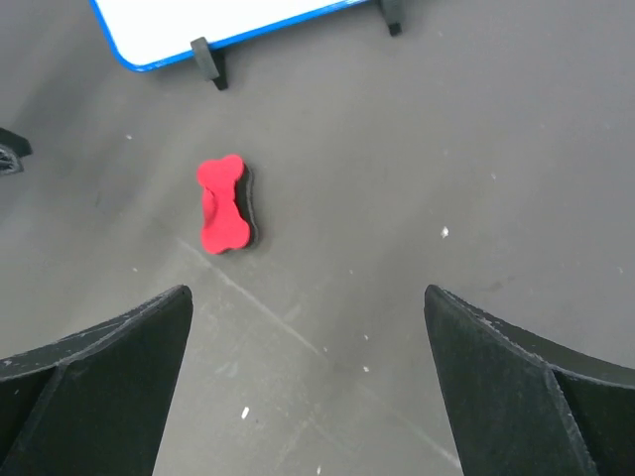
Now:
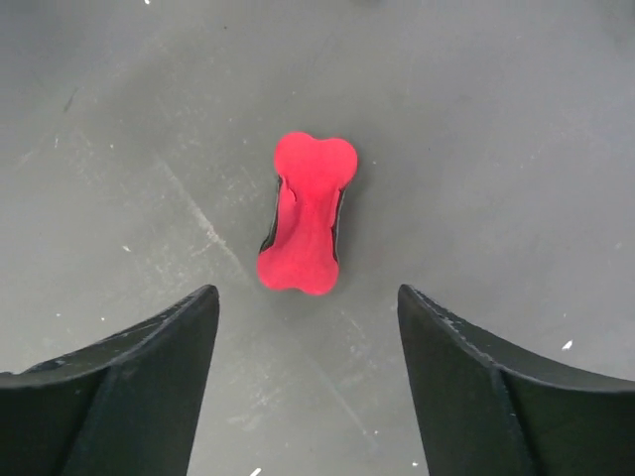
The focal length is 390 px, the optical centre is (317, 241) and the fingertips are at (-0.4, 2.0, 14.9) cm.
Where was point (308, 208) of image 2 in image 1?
[221, 197]
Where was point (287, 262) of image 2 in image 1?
[217, 233]
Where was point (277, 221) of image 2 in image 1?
[204, 211]
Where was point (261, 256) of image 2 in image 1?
[202, 236]
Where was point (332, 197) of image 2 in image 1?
[232, 185]
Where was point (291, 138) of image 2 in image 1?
[204, 164]
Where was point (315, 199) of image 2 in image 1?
[223, 191]
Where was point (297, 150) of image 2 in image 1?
[208, 169]
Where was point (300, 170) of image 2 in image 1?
[211, 178]
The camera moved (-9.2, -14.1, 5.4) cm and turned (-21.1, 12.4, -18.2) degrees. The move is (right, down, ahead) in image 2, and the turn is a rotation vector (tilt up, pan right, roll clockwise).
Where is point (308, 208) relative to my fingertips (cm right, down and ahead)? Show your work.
Same point in image 1: (221, 197)
Lens distortion: small
Without the rotation = (221, 197) rotated by (21.1, -12.4, 18.2) degrees = (154, -23)
Disparity in y = -23 - 208 = -231 px
Pixels from centre = -23 - 241 = -264 px
Depth = (focal length * move down - pixels from centre * move ahead) / disparity = (390 * (-14.1) - (-264) * 5.4) / (-231) = (-5499 - (-1425.6)) / (-231) = -4073.4 / (-231) = 17.6 cm
Right of the camera = (x - centre x) * depth / focal length = (308 - 317) * 17.6 / 390 = -0.4 cm
Down from the camera = (y - centre y) * depth / focal length = (208 - 241) * 17.6 / 390 = -1.5 cm
Offset = (right, down, depth) - fingertips = (-0.4, -1.5, 17.6) - (-0.4, 2.0, 14.9) = (0.0, -3.5, 2.7) cm
Is that point where the fingertips would close? no
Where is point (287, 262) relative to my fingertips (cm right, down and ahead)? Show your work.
Same point in image 1: (217, 233)
Lens distortion: small
Without the rotation = (217, 233) rotated by (21.1, -12.4, 18.2) degrees = (140, 22)
Disparity in y = 22 - 262 = -240 px
Pixels from centre = 22 - 241 = -219 px
Depth = (focal length * move down - pixels from centre * move ahead) / disparity = (390 * (-14.1) - (-219) * 5.4) / (-240) = (-5499 - (-1182.6)) / (-240) = -4316.4 / (-240) = 18.0 cm
Right of the camera = (x - centre x) * depth / focal length = (287 - 317) * 18.0 / 390 = -1.4 cm
Down from the camera = (y - centre y) * depth / focal length = (262 - 241) * 18.0 / 390 = 1.0 cm
Offset = (right, down, depth) - fingertips = (-1.4, 1.0, 18.0) - (-0.4, 2.0, 14.9) = (-1.0, -1.0, 3.1) cm
Is that point where the fingertips would close? no
